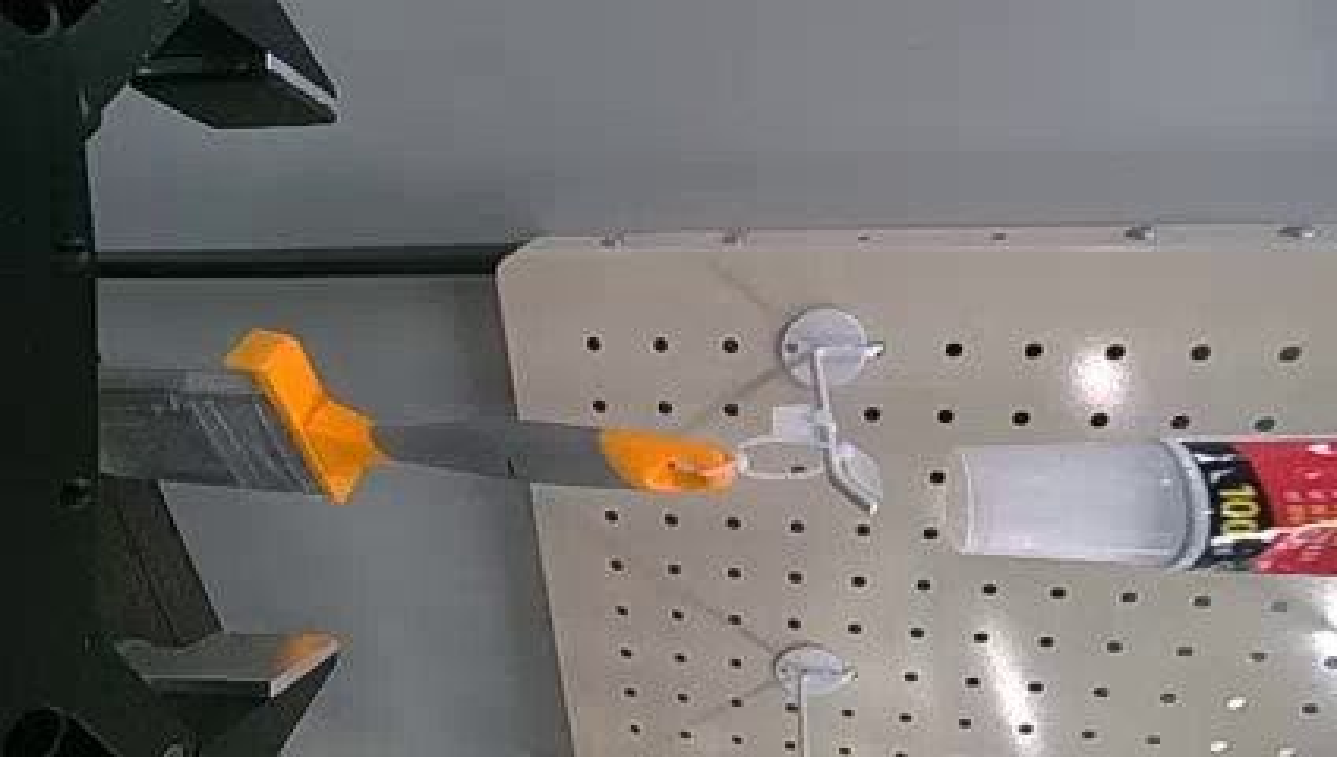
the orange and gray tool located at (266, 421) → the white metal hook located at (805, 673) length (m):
0.265
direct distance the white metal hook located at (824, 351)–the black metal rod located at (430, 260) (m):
0.169
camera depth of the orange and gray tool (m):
0.217
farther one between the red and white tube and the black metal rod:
black metal rod
